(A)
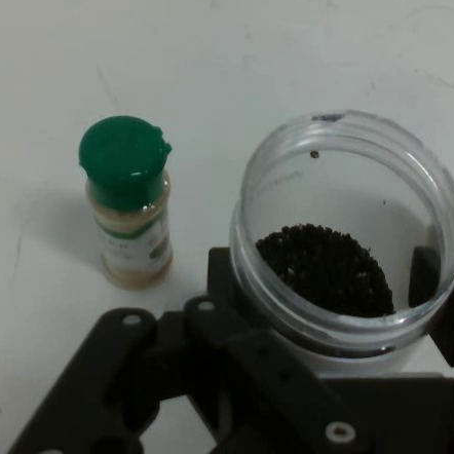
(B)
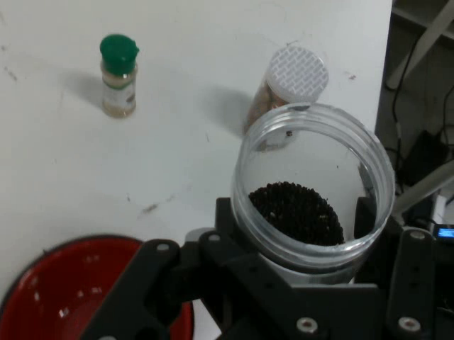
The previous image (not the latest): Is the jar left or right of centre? Left.
